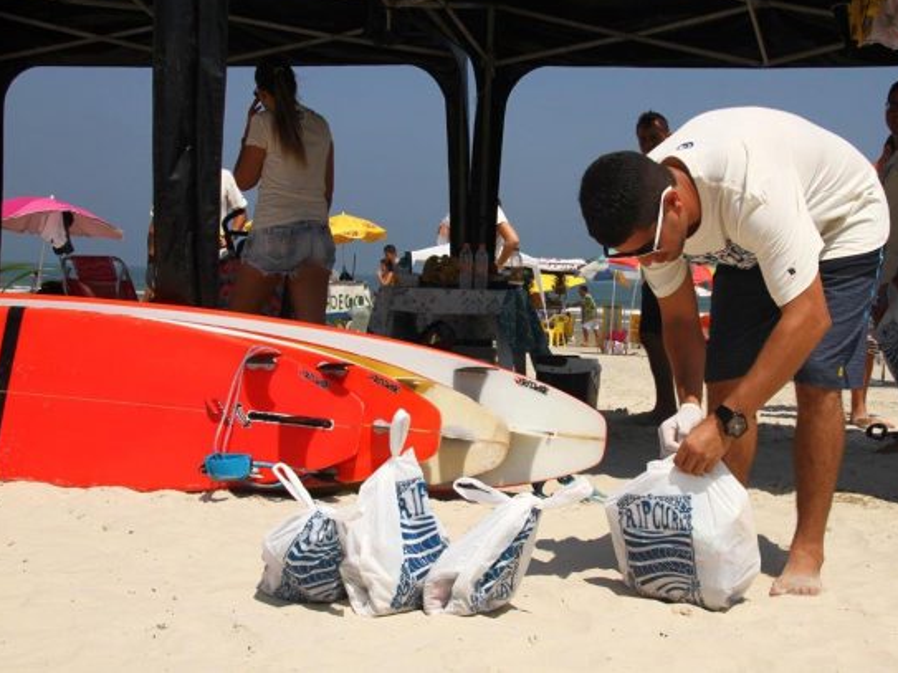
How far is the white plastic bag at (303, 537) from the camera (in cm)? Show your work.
Edge pixels: (289, 466), (274, 599)
Real size ~ 32.9 cm
Size in the image = sqrt((289 - 274)**2 + (599 - 466)**2) = 134 px
Focal length ~ 1070 px
Distance from the camera = focal length * real size / size in the image = 1070 * 32.9 / 134 = 262.7 cm
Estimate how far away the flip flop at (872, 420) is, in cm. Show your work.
Edge pixels: (850, 413), (887, 429)
Real size ~ 24.7 cm
Size in the image = sqrt((887 - 850)**2 + (429 - 413)**2) = 40 px
Distance from the camera = focal length * real size / size in the image = 1070 * 24.7 / 40 = 660.7 cm
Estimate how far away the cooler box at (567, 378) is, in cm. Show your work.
Edge pixels: (534, 370), (601, 370)
Real size ~ 37.2 cm
Size in the image = 601 - 534 = 67 px
Distance from the camera = focal length * real size / size in the image = 1070 * 37.2 / 67 = 594.1 cm
